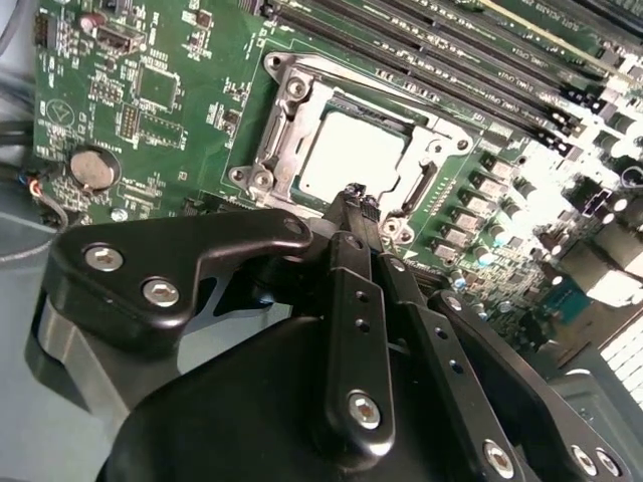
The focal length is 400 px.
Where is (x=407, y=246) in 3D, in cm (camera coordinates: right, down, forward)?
(4.8, 0.4, 22.0)

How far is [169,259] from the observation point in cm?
8.0

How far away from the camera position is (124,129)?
18.5 centimetres

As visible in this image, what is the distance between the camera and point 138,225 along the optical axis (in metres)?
0.08

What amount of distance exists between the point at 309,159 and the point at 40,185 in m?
0.14

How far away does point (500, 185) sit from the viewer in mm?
193

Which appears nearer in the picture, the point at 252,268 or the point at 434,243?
the point at 252,268

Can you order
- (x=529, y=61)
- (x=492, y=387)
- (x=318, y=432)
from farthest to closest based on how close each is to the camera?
(x=529, y=61), (x=492, y=387), (x=318, y=432)

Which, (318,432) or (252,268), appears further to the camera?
(252,268)

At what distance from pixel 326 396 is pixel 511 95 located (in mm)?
162

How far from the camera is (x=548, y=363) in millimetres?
235

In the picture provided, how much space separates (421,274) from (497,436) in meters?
0.16

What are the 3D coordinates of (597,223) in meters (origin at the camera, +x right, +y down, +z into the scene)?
(0.149, -0.008, 0.211)

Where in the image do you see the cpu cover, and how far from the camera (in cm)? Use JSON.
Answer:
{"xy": [286, 122], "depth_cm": 17.7}

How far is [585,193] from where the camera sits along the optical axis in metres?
0.20

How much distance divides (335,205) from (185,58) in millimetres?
91

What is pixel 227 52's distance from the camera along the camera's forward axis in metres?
0.17

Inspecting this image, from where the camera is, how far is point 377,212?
0.516 feet
